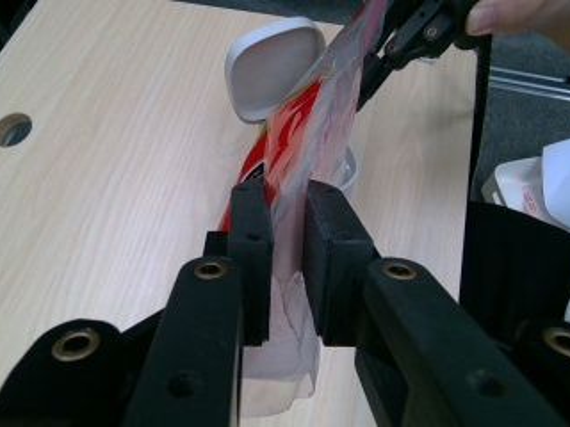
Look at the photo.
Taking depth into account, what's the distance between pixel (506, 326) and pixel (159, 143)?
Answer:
Around 0.421 meters.
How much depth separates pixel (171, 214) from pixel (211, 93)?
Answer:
Roughly 0.065 meters.
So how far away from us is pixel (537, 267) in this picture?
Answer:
Depth: 0.441 meters.
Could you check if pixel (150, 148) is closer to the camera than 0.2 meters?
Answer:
No.
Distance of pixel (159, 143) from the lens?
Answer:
Roughly 0.429 meters.
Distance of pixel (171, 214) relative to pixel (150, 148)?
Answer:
About 0.088 meters apart.
